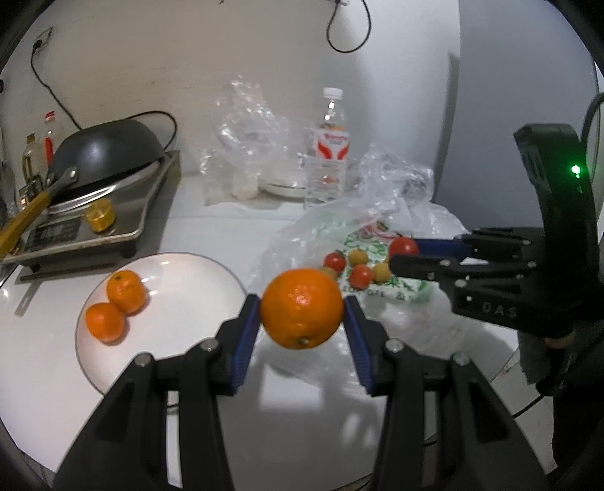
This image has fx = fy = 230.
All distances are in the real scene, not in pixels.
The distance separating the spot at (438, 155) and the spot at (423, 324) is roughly 91.2 centimetres.
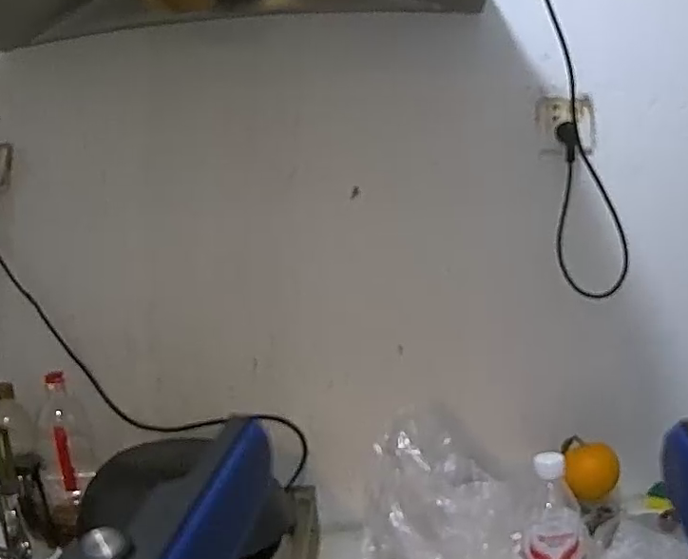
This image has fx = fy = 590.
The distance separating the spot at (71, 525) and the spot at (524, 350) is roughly 76.9 centimetres.
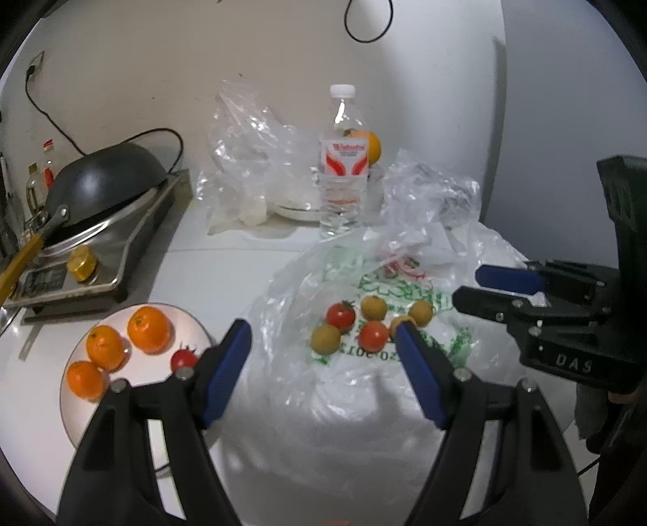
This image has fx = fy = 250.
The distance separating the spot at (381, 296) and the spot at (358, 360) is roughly 8.3 centimetres.
